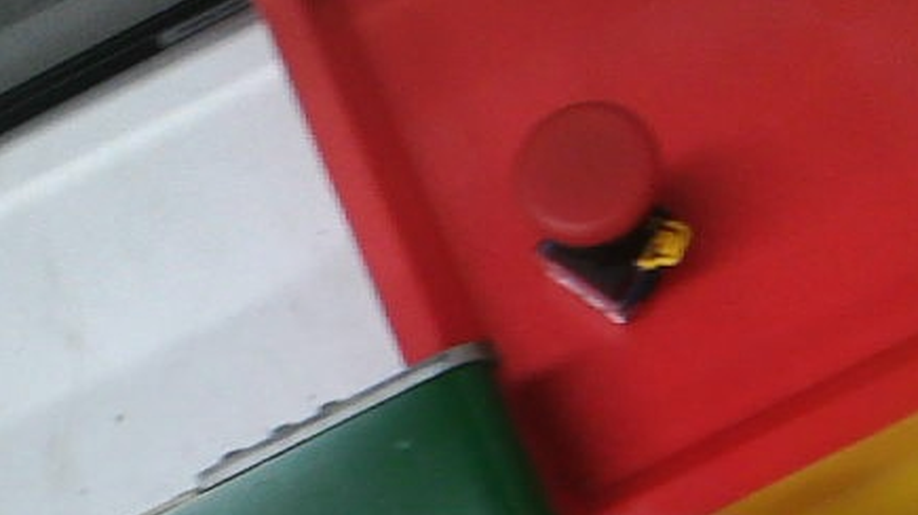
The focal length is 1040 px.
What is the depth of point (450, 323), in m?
0.316
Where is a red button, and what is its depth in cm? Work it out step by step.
Pixel: (585, 165)
Endpoints: (515, 174), (659, 174)
Apparent size = 659 - 515 = 144 px
Real size: about 3.7 cm
Depth = focal length * real size / apparent size = 1040 * 3.7 / 144 = 26.7 cm
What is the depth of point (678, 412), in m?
0.322
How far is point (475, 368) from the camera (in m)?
0.268
